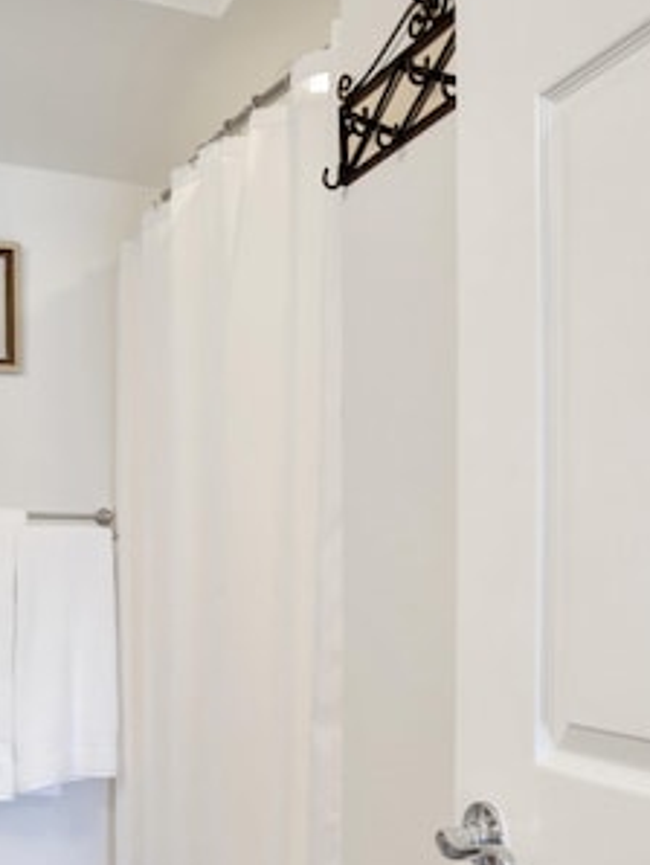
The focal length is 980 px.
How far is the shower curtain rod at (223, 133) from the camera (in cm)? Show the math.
Edges: (157, 195), (291, 75)
Real size ≈ 35.4 cm
Apparent size = √((291 − 157)² + (195 − 75)²) = 180 px
Distance from the camera = focal length × real size ÷ apparent size = 980 × 35.4 ÷ 180 = 192.7 cm
